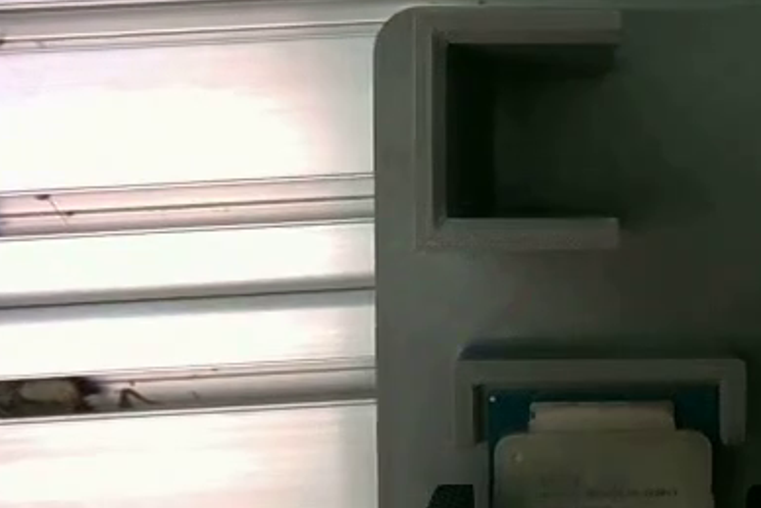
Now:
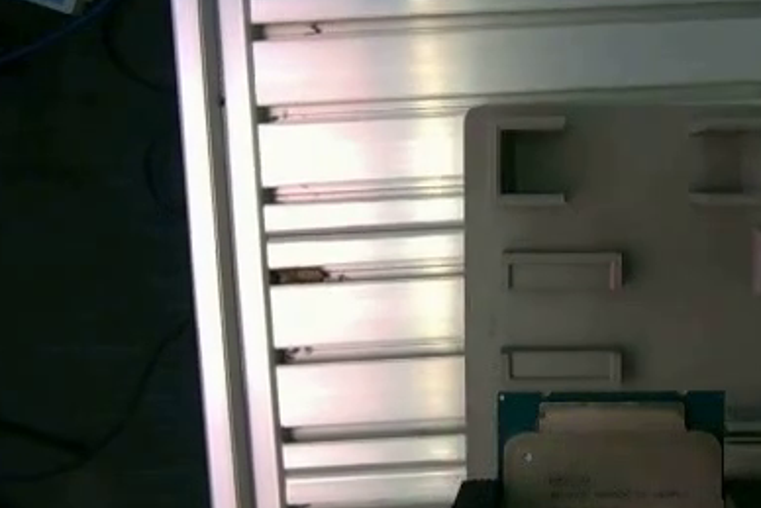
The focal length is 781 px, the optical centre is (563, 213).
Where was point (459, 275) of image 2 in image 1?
[374, 398]
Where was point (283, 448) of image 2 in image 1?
out of view
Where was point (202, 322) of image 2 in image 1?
out of view
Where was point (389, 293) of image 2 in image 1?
[217, 436]
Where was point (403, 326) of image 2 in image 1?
out of view
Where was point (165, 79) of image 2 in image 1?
hidden
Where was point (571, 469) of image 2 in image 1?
moved
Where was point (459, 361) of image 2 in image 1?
out of view
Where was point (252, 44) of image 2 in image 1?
out of view
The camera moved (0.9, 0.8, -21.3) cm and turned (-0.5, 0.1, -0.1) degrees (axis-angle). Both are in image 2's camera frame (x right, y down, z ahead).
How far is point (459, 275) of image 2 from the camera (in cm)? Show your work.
Match in image 1: (374, 398)
Lens distortion: small
With the camera's turn undone = (374, 398) rotated by (0.5, -0.1, 0.1) degrees = (373, 391)
Shift in y = 391 - 275 = 116 px
Pixels from centre = 391 - 213 = 178 px
Depth = (focal length * move down - pixels from centre * move ahead) / shift = (781 * 0.8 - 178 * (-21.3)) / 116 = (624.8 - (-3791.4)) / 116 = 4416.2 / 116 = 38.1 cm
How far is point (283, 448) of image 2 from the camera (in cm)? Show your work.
Match in image 1: out of view, so can't triangulate
Depth: about 38.6 cm
